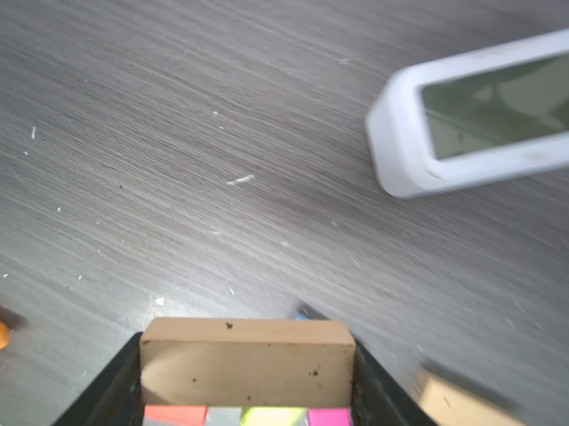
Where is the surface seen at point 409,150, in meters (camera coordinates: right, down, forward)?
(0.077, -0.037, 0.158)

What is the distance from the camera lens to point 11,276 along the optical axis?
0.633 feet

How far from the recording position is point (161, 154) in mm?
198

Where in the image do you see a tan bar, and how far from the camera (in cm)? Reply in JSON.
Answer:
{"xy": [245, 370], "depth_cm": 7.6}

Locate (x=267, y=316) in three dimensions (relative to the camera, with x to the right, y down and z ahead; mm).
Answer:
(-15, 81, 197)

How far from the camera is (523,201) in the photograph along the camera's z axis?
0.20 m

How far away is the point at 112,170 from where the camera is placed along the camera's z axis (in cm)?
19.7

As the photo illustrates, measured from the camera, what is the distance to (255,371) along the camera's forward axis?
0.08 metres

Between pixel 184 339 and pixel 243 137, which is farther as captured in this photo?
pixel 243 137

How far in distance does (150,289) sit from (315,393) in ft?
0.56

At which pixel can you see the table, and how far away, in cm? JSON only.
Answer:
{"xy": [153, 166], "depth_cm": 19.7}

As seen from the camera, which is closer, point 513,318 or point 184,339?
point 184,339

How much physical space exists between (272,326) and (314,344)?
15mm

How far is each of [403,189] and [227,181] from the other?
0.13m

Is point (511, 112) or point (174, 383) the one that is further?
point (511, 112)

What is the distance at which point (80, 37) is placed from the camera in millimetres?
198

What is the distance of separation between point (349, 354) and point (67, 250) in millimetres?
244

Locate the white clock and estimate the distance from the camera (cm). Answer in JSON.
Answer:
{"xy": [485, 110], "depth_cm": 15.5}

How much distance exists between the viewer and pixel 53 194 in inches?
7.69

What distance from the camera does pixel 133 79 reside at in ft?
0.65
